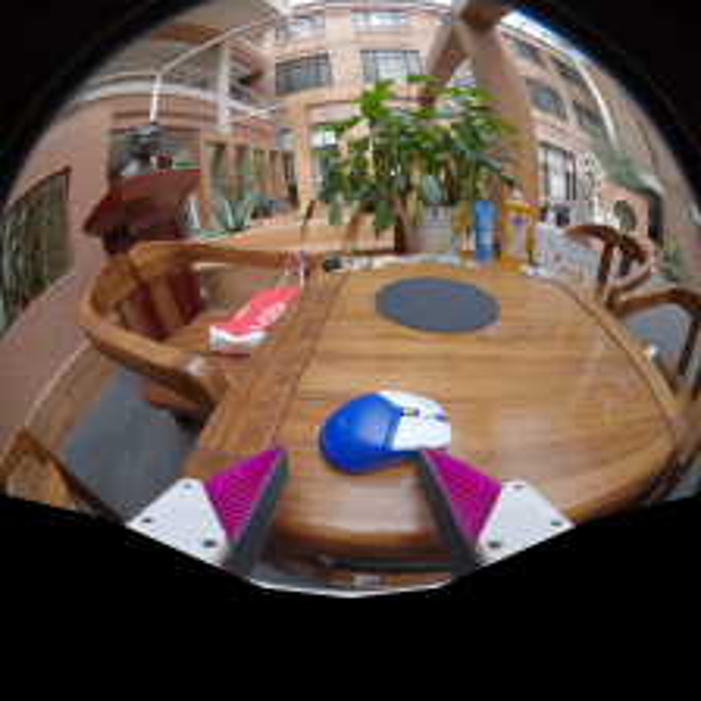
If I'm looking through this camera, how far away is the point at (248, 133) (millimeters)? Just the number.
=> 4883
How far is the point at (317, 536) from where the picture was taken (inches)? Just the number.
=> 6.3
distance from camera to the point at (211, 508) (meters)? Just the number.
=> 0.080
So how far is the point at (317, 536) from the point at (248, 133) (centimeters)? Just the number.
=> 779.6
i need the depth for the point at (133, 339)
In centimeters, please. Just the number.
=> 39.7
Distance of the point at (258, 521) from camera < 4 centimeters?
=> Nope
